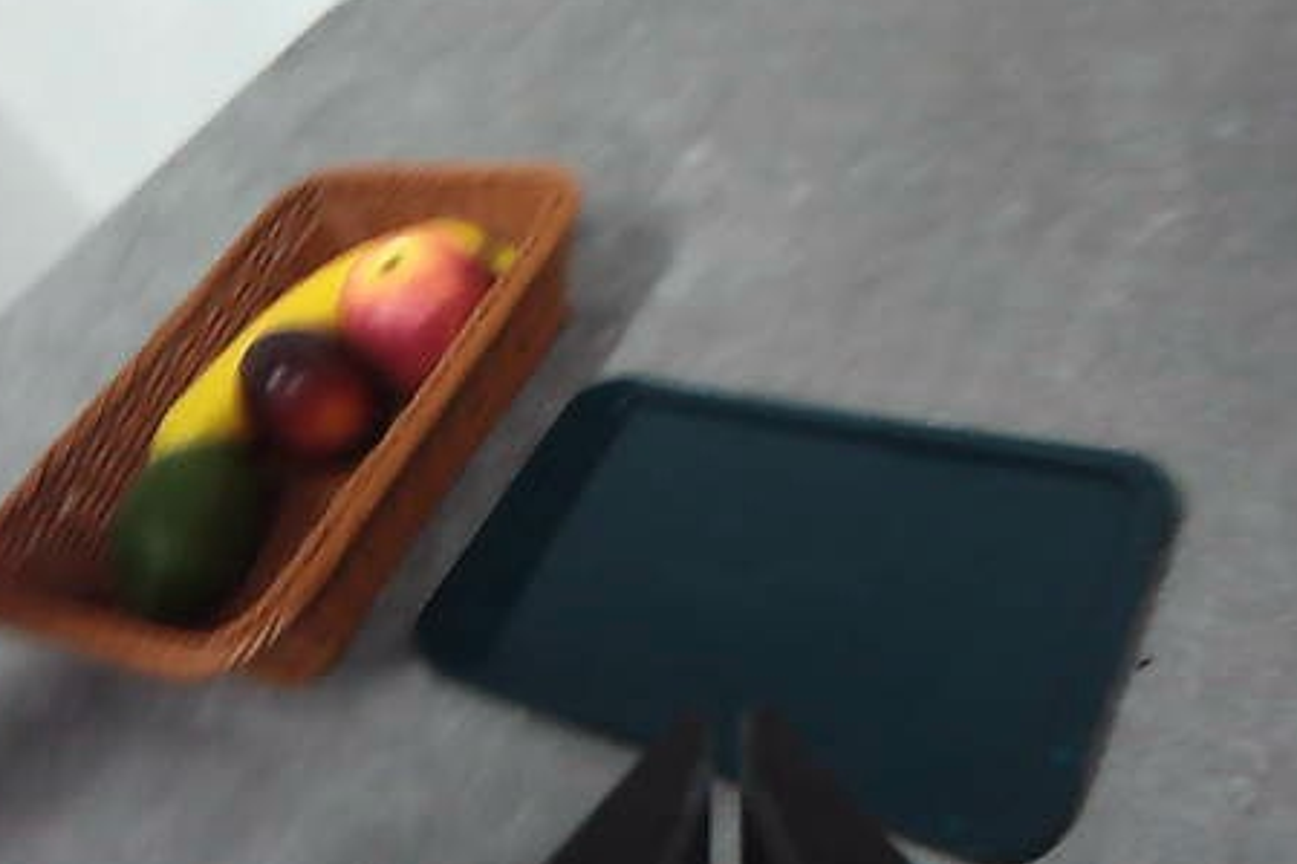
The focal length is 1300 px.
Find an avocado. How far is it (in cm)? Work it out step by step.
Position in the image: (192, 515)
Opposite edges: (187, 449), (187, 622)
Apparent span = 622 - 449 = 173 px
True span: about 7.3 cm
Distance = focal length * true span / apparent span = 1300 * 7.3 / 173 = 54.9 cm
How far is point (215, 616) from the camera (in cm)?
55.3
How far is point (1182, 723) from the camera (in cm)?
40.2
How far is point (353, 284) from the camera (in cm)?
58.3
